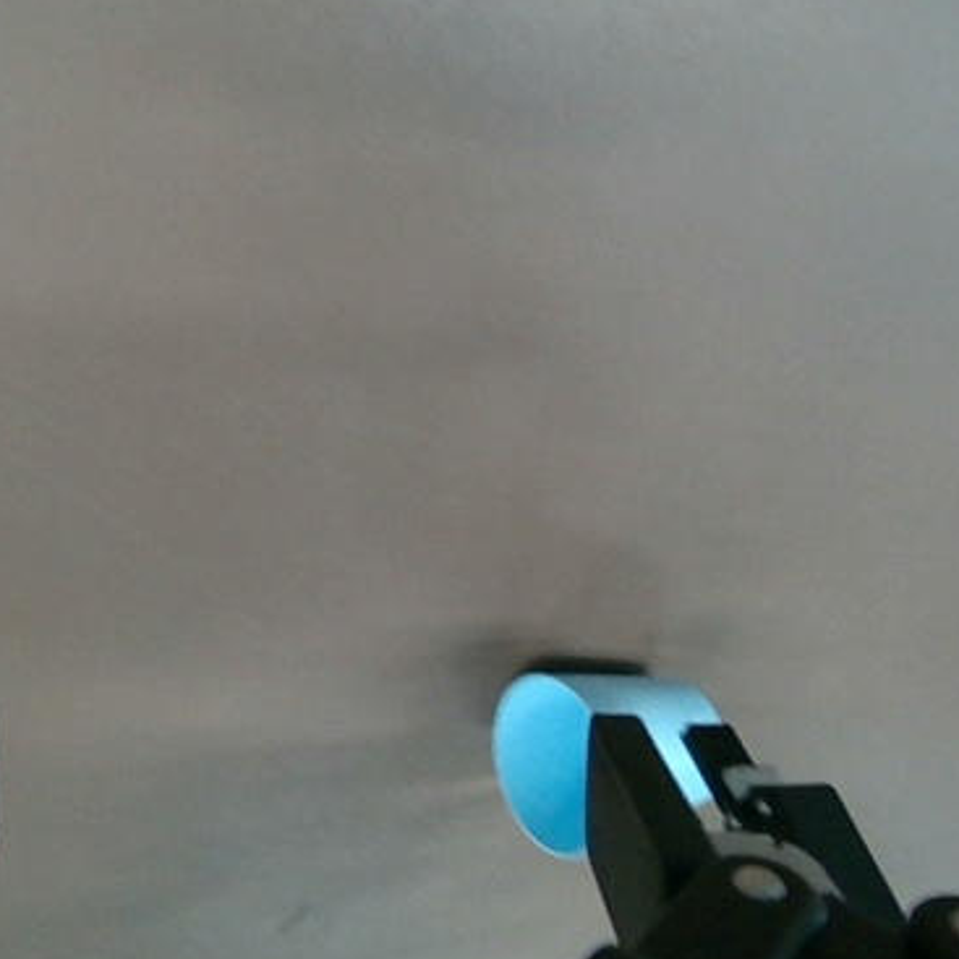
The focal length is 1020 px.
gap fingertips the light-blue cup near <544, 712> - 30.6 cm
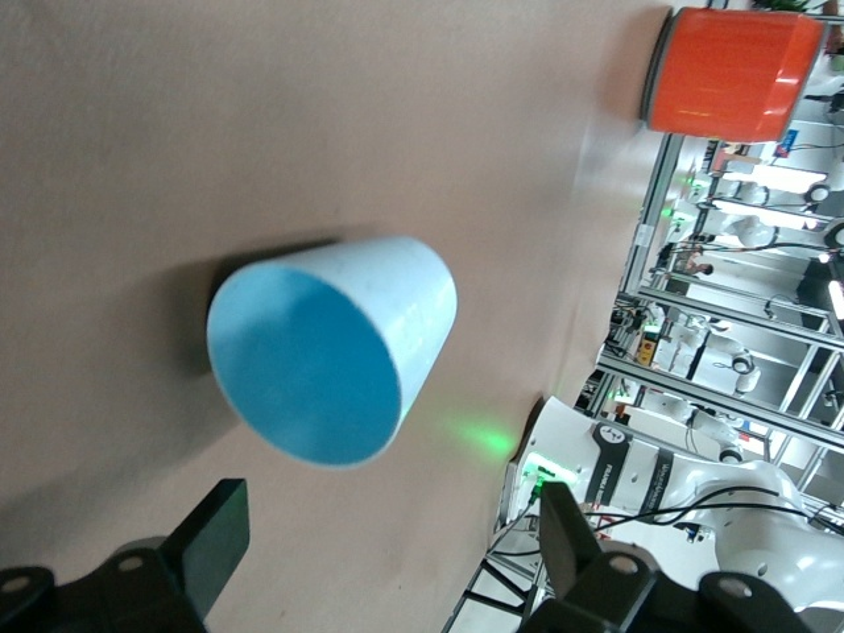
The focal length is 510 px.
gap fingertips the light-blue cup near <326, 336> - 6.2 cm
